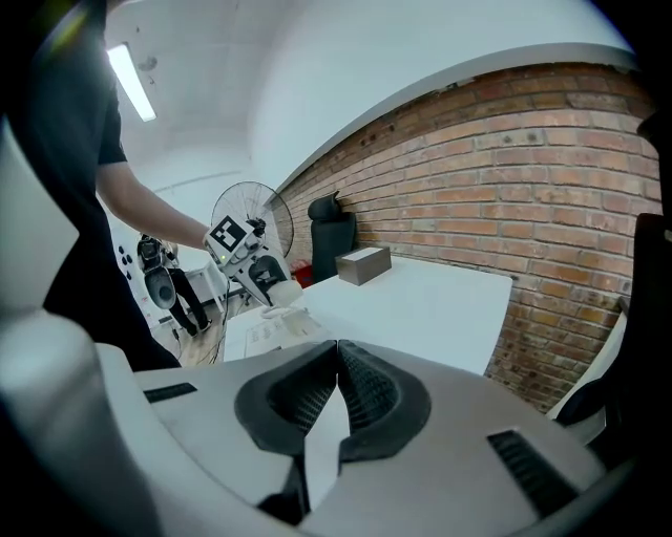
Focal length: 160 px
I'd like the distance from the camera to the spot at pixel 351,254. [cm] About 67.4 centimeters.
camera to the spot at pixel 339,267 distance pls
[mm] Close to 657 millimeters.
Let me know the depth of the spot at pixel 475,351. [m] About 0.219 meters from the camera.
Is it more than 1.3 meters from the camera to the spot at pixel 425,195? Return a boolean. false
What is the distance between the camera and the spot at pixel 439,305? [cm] It's about 37.8 centimeters away.
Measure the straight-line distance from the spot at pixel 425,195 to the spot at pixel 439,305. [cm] Looks like 47.0 centimeters.
